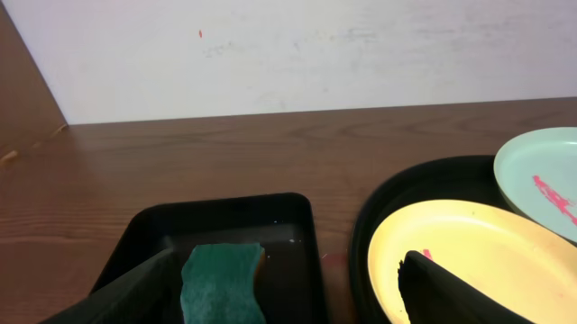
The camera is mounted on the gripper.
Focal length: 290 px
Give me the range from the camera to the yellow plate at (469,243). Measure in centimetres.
29.0 cm
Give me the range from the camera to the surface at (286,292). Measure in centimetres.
26.8 cm
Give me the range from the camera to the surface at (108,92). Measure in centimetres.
61.2 cm
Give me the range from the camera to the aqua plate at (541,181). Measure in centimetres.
33.4 cm
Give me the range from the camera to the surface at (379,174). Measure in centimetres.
40.9 cm
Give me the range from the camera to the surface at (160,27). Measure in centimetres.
53.6 cm
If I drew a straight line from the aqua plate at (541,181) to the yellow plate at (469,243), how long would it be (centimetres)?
13.4 cm
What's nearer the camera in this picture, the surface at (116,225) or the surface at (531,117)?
the surface at (116,225)
